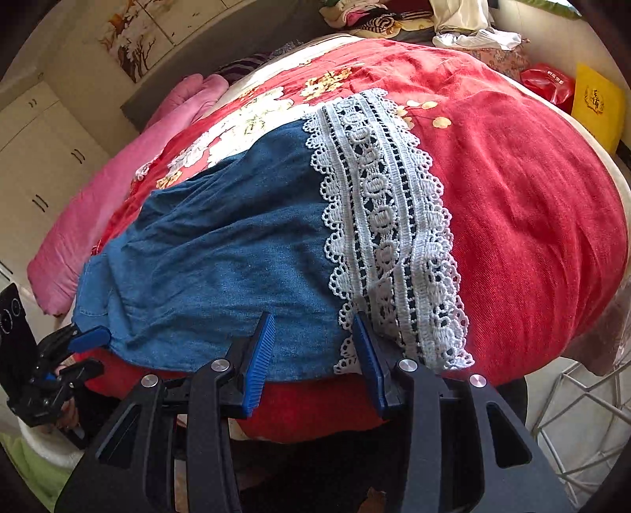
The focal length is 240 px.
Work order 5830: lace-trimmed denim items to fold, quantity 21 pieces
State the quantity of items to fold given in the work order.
21 pieces
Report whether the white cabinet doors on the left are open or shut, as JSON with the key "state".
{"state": "shut"}
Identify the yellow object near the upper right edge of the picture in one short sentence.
It looks like a yellow bag or packet with a small printed emblem on it.
Give the depth of the spot at pixel column 514, row 256 relative to the camera. Give it in centimetres.
8.7 centimeters
Which is the far one, the spot at pixel column 368, row 304 or the point at column 118, row 190?
the point at column 118, row 190
Compute the depth of the spot at pixel column 332, row 232 in camera coordinates. Give it in centimetres.
13.3 centimeters
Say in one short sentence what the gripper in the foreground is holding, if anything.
The gripper's jaws are open and holding nothing.
